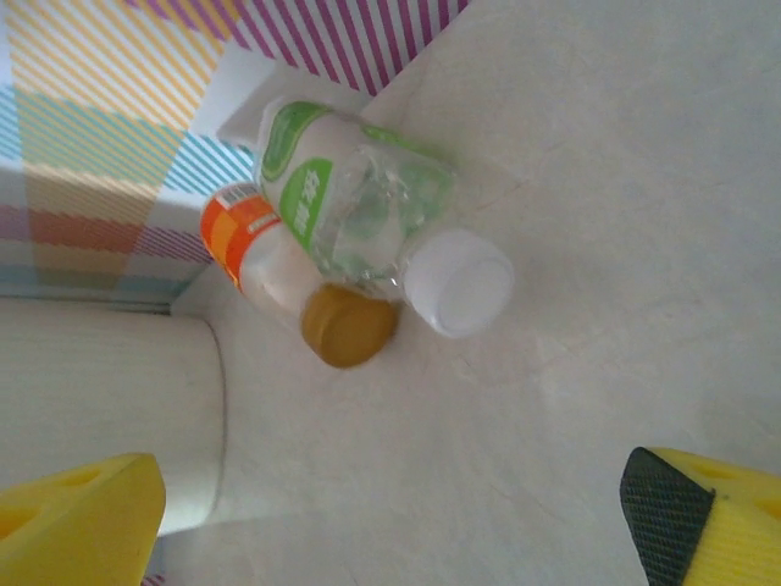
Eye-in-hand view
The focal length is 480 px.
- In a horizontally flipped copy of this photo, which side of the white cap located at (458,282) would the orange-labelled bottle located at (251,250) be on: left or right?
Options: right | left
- right
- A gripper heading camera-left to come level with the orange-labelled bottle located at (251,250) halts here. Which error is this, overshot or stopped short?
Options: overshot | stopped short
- stopped short
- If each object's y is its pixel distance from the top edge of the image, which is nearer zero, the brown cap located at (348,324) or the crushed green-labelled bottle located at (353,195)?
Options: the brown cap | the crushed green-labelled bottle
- the crushed green-labelled bottle
